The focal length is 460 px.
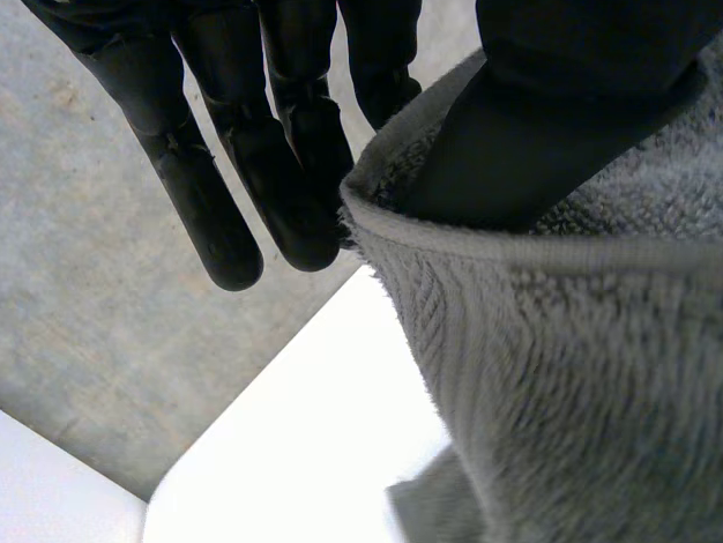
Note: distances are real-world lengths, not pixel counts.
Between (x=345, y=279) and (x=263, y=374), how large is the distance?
18.0cm

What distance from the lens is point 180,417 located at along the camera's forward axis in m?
0.61

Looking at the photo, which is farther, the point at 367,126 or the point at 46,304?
the point at 367,126

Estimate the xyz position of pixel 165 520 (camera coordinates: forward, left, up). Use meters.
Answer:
(0.517, 0.226, -0.287)

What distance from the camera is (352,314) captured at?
0.59m

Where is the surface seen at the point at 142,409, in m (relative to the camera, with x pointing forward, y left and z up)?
(0.596, 0.290, -0.183)

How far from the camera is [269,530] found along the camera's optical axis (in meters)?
0.39

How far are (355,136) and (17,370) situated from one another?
0.53 meters

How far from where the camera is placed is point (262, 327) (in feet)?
2.10

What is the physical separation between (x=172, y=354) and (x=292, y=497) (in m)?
0.29

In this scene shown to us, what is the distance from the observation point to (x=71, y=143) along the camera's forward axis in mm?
535

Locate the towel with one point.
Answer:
[569, 377]

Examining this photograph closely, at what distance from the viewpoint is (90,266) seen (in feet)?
1.82

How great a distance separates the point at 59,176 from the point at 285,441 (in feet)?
1.34

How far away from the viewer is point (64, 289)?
549 mm

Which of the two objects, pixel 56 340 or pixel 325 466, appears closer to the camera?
pixel 325 466

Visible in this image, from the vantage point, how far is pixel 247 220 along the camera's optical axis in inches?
24.29
